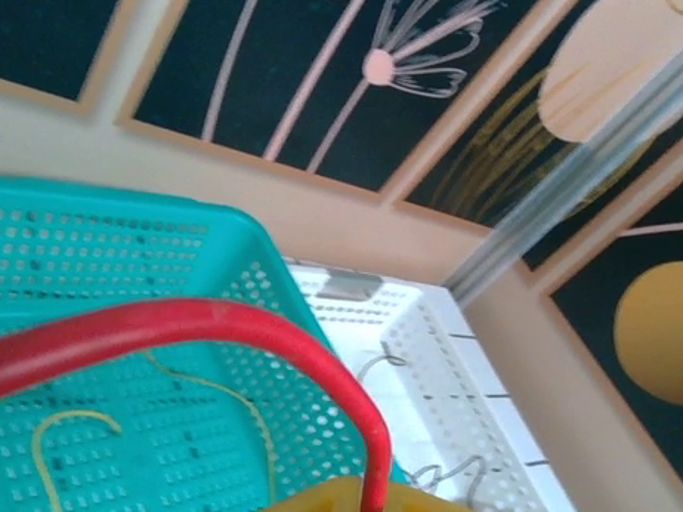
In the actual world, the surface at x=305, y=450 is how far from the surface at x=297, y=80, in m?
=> 0.328
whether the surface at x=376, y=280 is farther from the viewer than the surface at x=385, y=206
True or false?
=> false
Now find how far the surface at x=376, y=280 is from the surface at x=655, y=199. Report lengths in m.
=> 0.407
